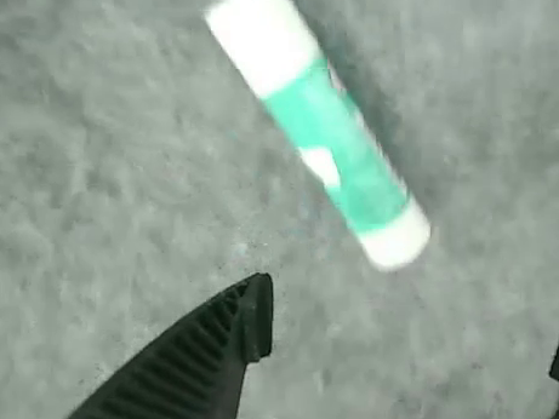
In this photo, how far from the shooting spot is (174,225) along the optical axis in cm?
18.0

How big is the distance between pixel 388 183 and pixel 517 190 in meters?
0.044

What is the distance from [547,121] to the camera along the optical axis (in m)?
0.149

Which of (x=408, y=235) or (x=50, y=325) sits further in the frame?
(x=50, y=325)

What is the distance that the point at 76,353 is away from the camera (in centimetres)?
21.4

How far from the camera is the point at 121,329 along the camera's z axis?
0.205 m

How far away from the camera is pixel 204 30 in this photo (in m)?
0.148

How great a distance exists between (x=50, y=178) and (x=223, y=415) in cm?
11.0

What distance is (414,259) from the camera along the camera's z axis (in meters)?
0.177

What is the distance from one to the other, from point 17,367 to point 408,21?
0.628 feet

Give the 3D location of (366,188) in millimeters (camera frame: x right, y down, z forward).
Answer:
(23, -6, 144)

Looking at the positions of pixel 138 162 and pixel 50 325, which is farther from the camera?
pixel 50 325

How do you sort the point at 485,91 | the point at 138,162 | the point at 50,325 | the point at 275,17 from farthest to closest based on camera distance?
1. the point at 50,325
2. the point at 138,162
3. the point at 485,91
4. the point at 275,17

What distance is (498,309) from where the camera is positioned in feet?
0.600

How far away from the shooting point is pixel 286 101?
13.3cm

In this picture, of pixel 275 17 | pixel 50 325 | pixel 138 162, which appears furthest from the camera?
pixel 50 325

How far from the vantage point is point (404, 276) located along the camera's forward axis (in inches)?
7.11

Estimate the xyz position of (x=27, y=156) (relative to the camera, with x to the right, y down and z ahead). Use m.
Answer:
(-0.077, -0.016, 0.173)

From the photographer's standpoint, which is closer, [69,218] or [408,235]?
[408,235]

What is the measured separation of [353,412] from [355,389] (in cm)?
1.3

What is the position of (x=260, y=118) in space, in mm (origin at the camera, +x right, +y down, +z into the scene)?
(-6, -26, 158)

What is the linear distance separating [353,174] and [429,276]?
5.8 cm

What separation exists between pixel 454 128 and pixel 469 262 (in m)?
0.047
